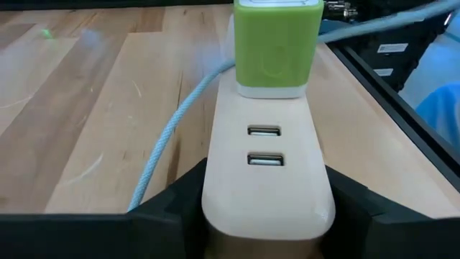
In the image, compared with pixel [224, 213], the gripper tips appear higher.
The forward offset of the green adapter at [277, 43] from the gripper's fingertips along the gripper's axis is 8 mm.
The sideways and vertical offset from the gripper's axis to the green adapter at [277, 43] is 9 mm to the right and 57 mm up.
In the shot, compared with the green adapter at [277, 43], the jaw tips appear lower.
